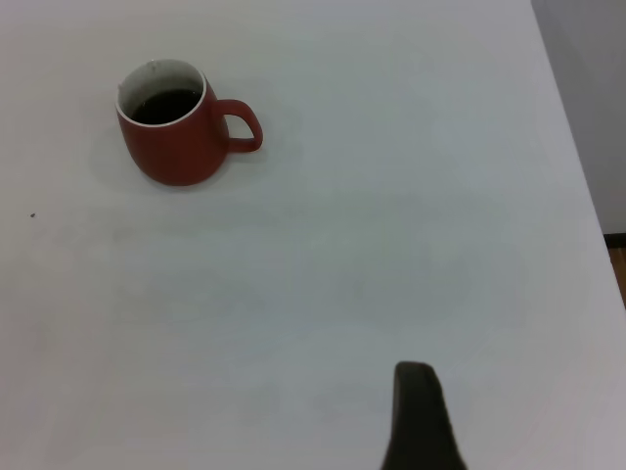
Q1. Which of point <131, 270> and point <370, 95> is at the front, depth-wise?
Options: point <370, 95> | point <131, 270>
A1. point <131, 270>

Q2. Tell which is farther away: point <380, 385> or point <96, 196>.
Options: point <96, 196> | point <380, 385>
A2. point <96, 196>

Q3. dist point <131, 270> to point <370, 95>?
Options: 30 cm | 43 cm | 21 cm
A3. 30 cm

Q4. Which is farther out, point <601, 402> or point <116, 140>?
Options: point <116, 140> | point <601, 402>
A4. point <116, 140>

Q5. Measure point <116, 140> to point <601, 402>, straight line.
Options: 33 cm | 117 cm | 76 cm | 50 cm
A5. 50 cm

